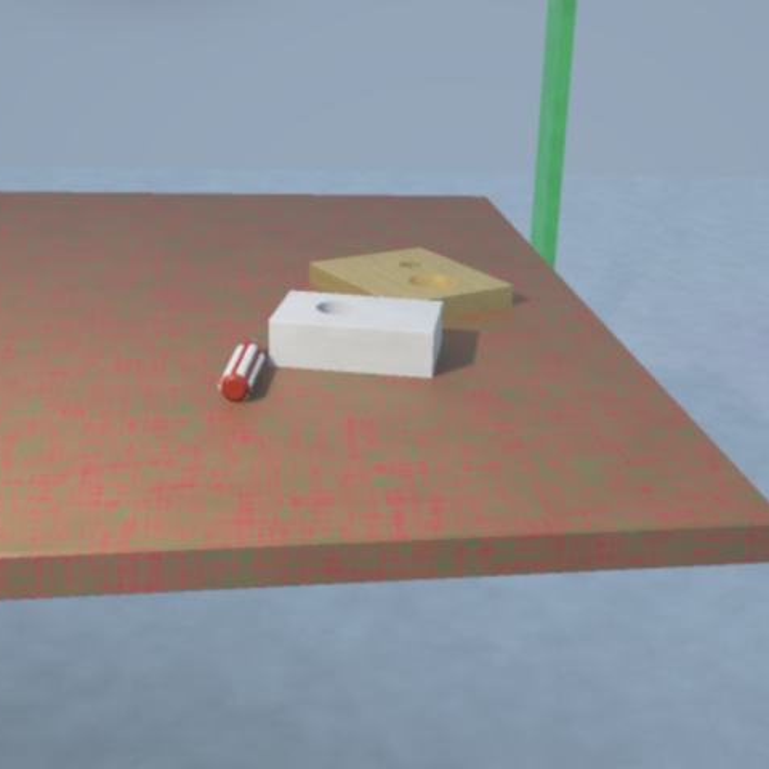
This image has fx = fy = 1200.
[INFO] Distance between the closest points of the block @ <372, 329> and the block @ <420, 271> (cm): 3.7
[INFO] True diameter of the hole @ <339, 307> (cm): 3.8
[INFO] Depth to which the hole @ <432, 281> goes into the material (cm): 0.7
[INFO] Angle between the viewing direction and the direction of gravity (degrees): 69
